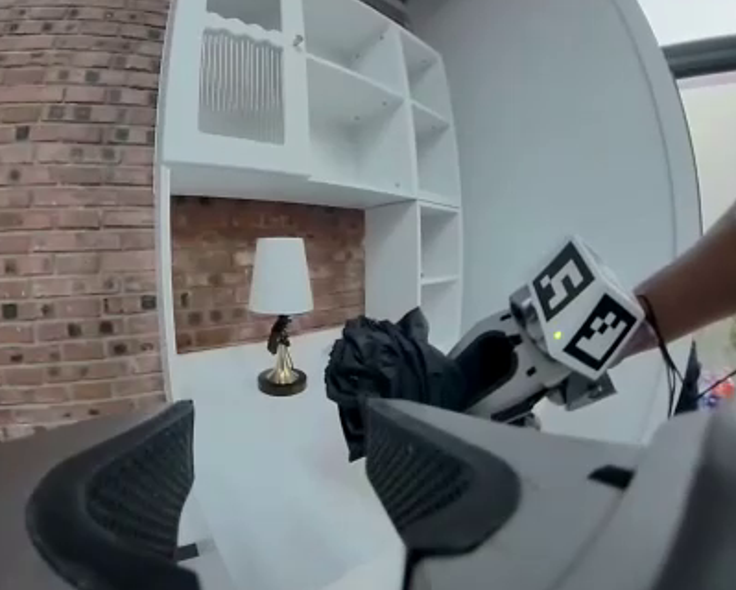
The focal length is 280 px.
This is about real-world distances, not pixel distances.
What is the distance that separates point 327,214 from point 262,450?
0.80 m

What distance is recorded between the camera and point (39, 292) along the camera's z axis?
0.38 metres

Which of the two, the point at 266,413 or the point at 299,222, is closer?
the point at 266,413

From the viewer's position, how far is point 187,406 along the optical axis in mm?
82

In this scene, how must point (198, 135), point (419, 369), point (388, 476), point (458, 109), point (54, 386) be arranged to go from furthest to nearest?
point (458, 109) > point (54, 386) > point (198, 135) > point (419, 369) > point (388, 476)

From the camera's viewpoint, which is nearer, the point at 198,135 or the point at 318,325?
the point at 198,135

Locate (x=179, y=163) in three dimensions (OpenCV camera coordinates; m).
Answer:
(-0.307, -0.224, 0.363)

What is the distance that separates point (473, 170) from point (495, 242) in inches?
14.49

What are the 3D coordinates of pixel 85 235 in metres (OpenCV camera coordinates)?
(-0.691, -0.138, 0.454)

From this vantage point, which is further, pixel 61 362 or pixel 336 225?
pixel 336 225

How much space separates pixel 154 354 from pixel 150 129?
652 mm

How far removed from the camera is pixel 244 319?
0.81 meters

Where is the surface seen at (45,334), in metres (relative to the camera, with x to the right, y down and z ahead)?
(-0.784, 0.133, 0.402)

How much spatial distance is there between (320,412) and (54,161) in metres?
0.92

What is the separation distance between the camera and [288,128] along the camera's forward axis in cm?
49.9

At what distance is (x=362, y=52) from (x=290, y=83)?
0.62m

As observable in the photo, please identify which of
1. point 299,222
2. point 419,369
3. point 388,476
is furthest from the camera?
point 299,222

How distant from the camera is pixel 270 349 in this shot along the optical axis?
0.61 m

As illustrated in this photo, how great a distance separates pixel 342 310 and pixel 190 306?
0.58m

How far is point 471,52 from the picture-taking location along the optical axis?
1176 mm

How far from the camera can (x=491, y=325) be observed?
304 millimetres

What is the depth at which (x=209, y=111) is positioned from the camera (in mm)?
383

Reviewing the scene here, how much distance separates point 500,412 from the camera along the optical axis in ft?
0.81
